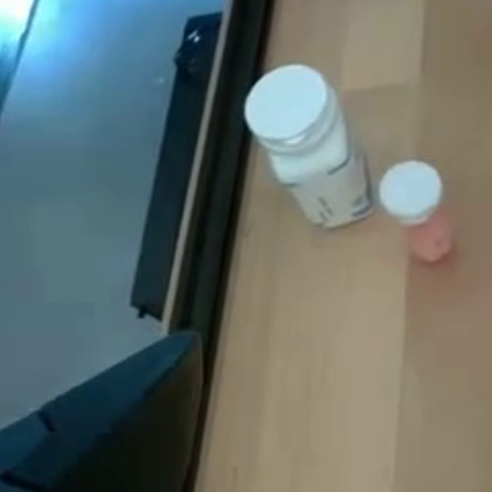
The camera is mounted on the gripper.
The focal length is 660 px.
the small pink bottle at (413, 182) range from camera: 28 centimeters
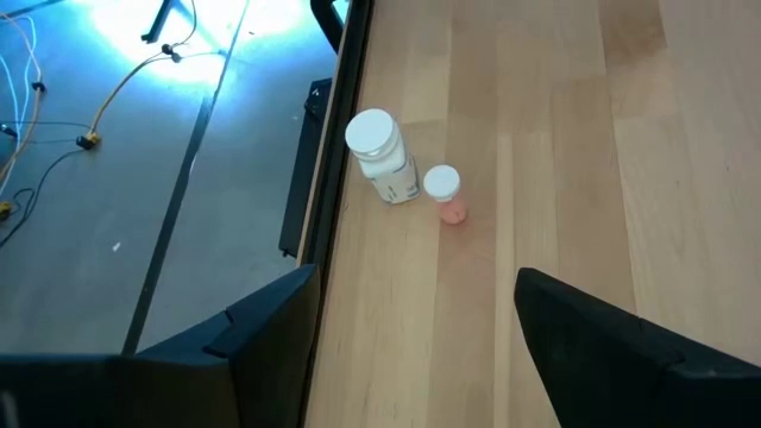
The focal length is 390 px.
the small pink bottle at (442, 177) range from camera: 28 centimeters
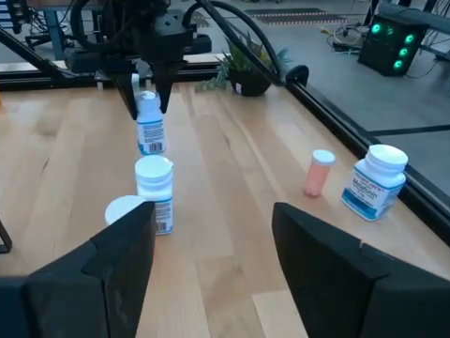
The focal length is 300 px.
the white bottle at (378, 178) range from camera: 34 centimeters
